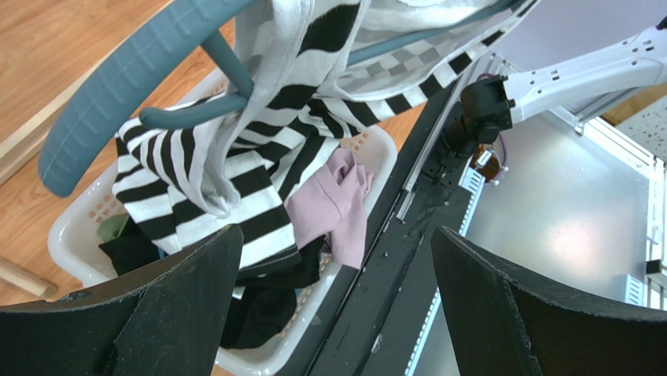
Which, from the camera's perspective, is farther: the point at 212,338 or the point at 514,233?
the point at 514,233

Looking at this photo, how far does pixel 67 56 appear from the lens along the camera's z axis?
49.6 cm

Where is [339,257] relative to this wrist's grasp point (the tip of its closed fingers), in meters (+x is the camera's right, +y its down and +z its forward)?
(0.001, 0.051, 0.208)

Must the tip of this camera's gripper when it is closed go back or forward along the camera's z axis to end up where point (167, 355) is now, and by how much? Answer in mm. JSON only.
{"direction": "back", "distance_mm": 65}

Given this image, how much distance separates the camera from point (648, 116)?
5.820 feet

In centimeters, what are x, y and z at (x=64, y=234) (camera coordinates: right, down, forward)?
(-26.6, 4.2, 32.4)

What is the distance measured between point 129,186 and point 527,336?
310 mm

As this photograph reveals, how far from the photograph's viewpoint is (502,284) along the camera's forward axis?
0.280 ft

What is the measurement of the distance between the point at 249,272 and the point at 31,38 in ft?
1.671

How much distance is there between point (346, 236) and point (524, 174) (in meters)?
0.482

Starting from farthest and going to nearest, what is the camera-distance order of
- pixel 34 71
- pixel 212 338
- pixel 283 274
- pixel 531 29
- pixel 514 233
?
pixel 531 29
pixel 514 233
pixel 34 71
pixel 283 274
pixel 212 338

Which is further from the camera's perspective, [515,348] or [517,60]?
[517,60]

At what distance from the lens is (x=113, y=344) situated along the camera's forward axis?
64 millimetres

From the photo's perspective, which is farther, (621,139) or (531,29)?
(621,139)

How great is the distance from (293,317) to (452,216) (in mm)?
341

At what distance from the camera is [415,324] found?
491mm

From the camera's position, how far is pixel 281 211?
0.984ft

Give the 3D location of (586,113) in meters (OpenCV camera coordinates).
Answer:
(0.567, -0.178, 0.766)

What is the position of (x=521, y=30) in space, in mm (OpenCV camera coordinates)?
(404, -355, 740)

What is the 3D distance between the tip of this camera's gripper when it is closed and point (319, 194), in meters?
0.207

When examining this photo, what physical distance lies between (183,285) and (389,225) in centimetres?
47.0

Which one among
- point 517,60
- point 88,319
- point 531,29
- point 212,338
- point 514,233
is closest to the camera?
point 88,319

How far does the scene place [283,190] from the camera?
12.91 inches

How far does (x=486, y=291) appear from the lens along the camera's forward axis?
0.308 feet

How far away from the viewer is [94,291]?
0.251ft

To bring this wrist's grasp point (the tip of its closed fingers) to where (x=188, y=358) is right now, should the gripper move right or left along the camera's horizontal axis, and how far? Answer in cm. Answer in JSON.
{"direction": "left", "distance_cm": 4.2}

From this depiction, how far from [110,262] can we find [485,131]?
1.746 feet
